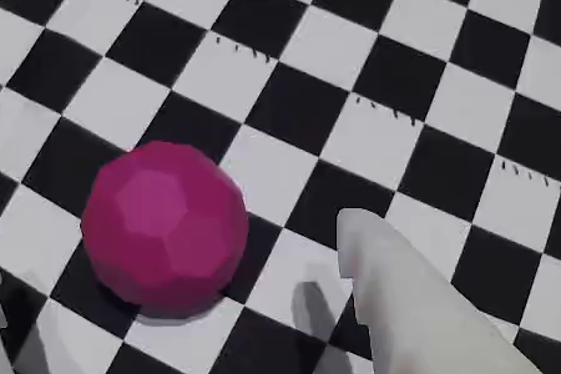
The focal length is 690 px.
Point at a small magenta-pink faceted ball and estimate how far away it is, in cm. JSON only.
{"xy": [165, 223], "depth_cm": 12.0}
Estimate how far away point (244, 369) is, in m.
0.138
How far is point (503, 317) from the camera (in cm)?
14.4
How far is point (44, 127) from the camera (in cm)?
16.2
